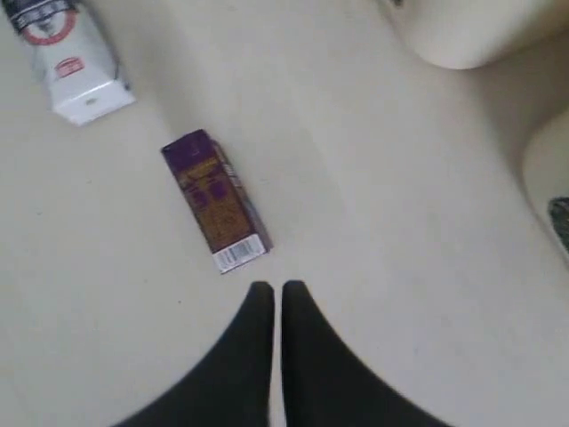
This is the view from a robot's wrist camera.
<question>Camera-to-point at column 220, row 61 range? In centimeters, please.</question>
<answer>32.9 cm</answer>
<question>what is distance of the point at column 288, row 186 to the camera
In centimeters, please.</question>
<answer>31.6 cm</answer>
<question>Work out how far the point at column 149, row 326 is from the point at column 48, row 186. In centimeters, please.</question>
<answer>12.6 cm</answer>
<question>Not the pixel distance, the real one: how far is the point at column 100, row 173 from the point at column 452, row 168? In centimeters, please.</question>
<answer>25.3 cm</answer>
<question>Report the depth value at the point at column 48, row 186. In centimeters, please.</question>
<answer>32.2 cm</answer>
